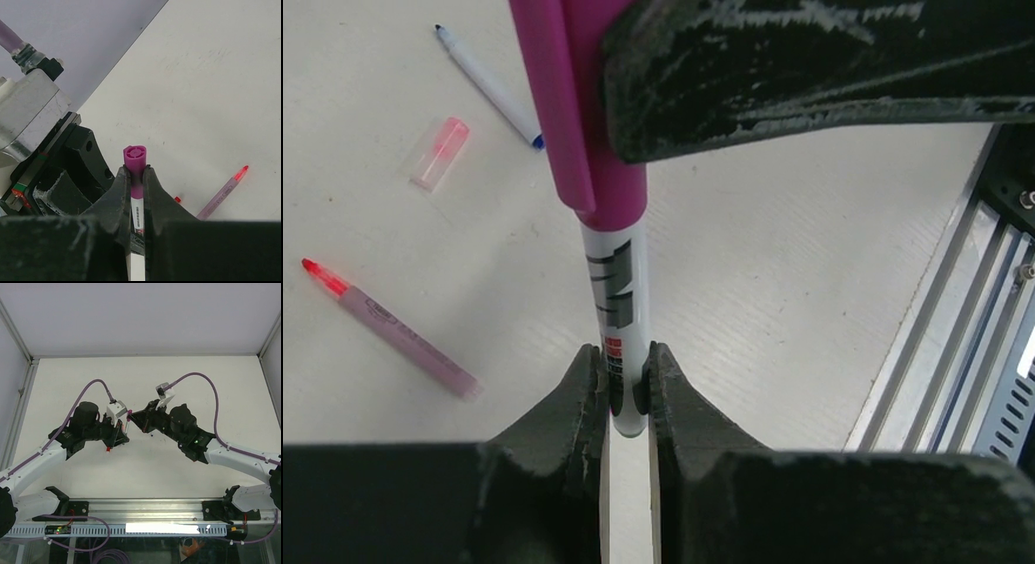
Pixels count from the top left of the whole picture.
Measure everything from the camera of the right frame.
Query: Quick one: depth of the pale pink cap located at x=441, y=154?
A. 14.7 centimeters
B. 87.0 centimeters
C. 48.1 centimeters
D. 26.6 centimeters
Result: D
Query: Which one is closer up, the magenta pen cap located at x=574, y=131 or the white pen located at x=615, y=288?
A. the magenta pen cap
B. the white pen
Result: A
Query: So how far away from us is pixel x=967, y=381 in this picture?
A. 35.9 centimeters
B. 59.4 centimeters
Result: A
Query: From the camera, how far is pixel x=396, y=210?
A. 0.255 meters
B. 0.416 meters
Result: A
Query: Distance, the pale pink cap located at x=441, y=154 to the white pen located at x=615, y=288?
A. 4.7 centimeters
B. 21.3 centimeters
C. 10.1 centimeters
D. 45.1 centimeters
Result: B
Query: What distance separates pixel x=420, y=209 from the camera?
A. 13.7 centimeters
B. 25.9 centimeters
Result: B
